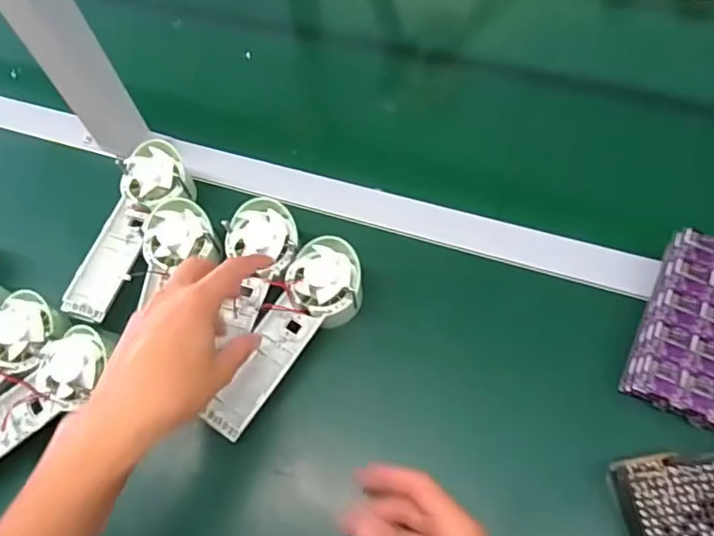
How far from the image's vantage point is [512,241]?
1.750 ft

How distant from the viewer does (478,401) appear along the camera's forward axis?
1.716 feet

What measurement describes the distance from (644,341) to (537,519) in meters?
0.179

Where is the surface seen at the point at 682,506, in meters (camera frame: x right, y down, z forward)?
(0.226, 0.166, 0.378)

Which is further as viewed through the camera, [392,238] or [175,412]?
[392,238]

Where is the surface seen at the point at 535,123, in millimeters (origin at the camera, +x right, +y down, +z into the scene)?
(332, -269, 1014)

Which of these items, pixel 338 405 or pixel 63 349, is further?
pixel 338 405

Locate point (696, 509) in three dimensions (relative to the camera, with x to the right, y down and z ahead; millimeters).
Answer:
(236, 168, 377)

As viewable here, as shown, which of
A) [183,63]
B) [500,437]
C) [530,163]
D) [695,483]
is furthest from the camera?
[530,163]

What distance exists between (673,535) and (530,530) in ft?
0.408

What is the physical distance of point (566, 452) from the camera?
47.5cm

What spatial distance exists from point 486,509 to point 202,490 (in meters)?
0.251

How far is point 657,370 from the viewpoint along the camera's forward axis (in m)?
0.405

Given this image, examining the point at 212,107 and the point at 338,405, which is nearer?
the point at 338,405

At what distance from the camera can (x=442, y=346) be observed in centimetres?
54.3

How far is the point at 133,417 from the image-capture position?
30.7 centimetres

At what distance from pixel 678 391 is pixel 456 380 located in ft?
0.638

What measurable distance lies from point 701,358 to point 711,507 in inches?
4.07

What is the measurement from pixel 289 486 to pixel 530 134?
0.785 meters

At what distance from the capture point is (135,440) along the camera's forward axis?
1.024ft

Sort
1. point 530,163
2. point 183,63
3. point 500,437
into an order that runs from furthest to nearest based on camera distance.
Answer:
point 530,163 > point 183,63 > point 500,437

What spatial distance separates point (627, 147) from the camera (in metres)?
0.927

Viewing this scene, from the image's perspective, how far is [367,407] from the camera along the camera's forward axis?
536mm
